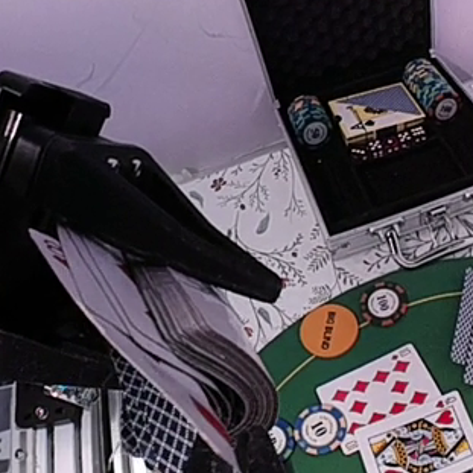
Width of the orange button at (x=327, y=329) please.
Answer:
Around 49 millimetres.
Which is further into the scene, the orange button at (x=327, y=329) or the metal case at (x=402, y=38)?
Answer:
The metal case.
